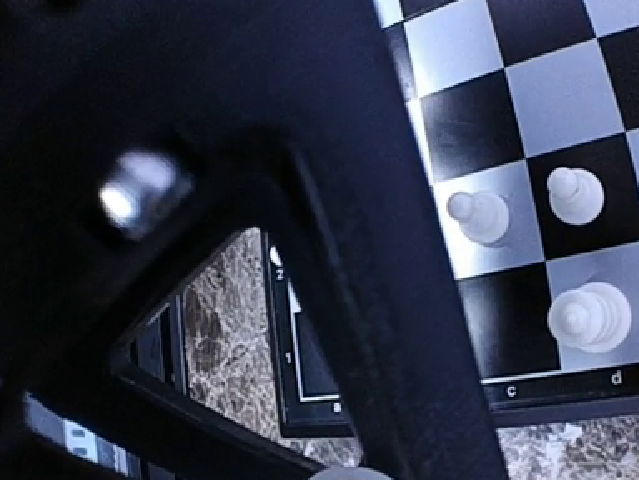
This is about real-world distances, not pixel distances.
| the spot at pixel x=546, y=257 to the spot at pixel x=99, y=424 straight line | 12.6cm |
| closest between the spot at pixel x=293, y=304 and the spot at pixel x=546, y=257 | the spot at pixel x=546, y=257 |
| the spot at pixel x=218, y=112 distance from lens | 4.1cm |
| the spot at pixel x=626, y=475 rearward offset from the spot at pixel x=99, y=424 | 6.2cm |
| lens-to-spot at pixel x=501, y=162 distance | 16.8cm |
| real distance the spot at pixel x=293, y=304 to the spot at pixel x=168, y=437 | 12.8cm |
| the spot at pixel x=168, y=437 depth | 8.5cm |
